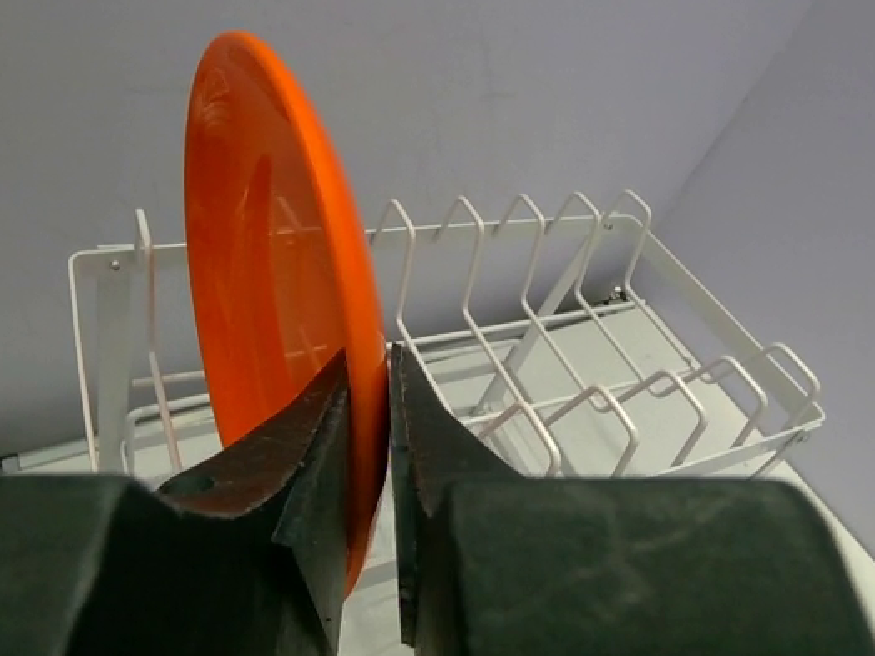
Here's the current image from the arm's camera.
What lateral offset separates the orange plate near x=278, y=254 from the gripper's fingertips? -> Left: 35 millimeters.
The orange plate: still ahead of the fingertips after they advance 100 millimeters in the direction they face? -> No.
